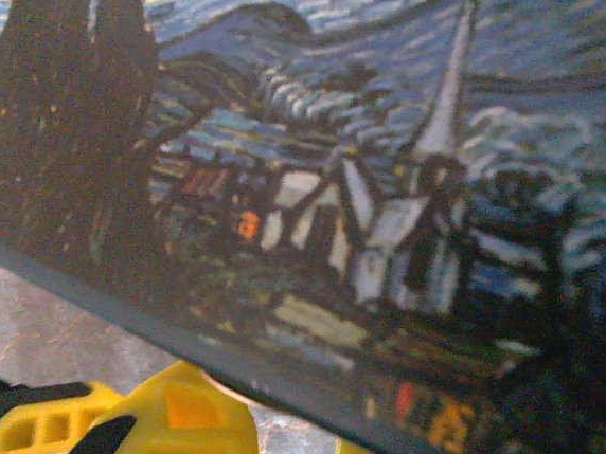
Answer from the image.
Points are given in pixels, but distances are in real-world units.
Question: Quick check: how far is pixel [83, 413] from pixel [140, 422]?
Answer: 11.5 centimeters.

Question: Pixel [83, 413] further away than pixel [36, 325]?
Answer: No.

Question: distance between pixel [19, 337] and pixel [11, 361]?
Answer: 3.5 centimeters.

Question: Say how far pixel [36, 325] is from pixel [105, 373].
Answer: 7.7 centimeters.

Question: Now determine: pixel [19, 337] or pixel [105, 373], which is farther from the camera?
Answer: Pixel [19, 337].

